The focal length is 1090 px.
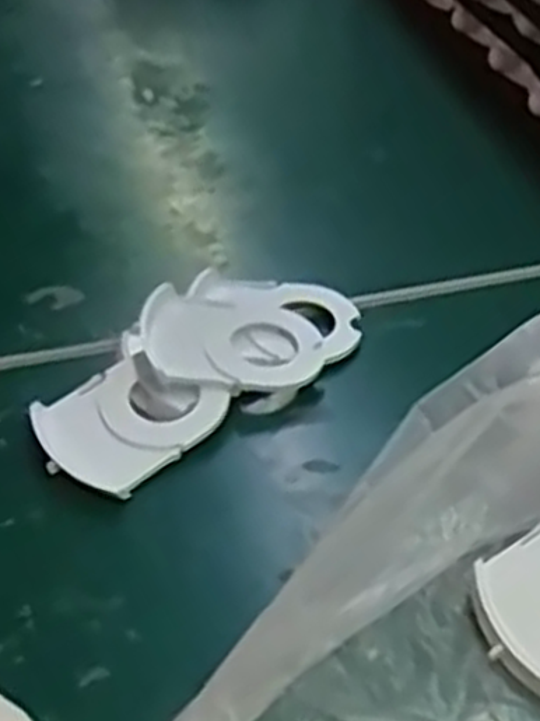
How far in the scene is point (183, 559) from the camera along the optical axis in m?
0.406

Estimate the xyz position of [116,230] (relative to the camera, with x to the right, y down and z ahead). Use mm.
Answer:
(-79, -67, 563)

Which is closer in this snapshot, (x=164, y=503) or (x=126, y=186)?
(x=164, y=503)

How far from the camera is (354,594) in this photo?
356 mm

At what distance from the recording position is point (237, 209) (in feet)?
1.926

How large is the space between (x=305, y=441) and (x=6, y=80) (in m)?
0.352

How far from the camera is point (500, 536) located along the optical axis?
38.1 centimetres

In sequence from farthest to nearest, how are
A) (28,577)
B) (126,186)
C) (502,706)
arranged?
1. (126,186)
2. (28,577)
3. (502,706)

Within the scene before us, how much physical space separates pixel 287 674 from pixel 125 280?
9.52 inches

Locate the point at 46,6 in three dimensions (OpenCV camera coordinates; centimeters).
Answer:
(-15.6, -24.7, 76.9)

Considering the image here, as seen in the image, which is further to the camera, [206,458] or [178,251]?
[178,251]

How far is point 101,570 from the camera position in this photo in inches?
15.71

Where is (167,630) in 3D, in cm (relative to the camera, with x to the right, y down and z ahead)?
(-3.6, 9.4, 37.9)

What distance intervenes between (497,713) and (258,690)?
8.0 centimetres

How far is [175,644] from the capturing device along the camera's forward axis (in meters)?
0.374

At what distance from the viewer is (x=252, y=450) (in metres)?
0.452

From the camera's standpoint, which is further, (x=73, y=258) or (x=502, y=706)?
(x=73, y=258)

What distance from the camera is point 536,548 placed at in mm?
380

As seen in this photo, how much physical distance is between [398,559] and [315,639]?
0.038m

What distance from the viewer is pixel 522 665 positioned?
36.0 centimetres

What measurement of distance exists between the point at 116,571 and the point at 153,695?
0.183ft

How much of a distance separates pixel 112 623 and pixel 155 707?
0.040 metres

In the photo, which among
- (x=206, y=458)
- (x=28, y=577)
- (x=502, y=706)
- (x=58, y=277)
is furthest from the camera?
(x=58, y=277)
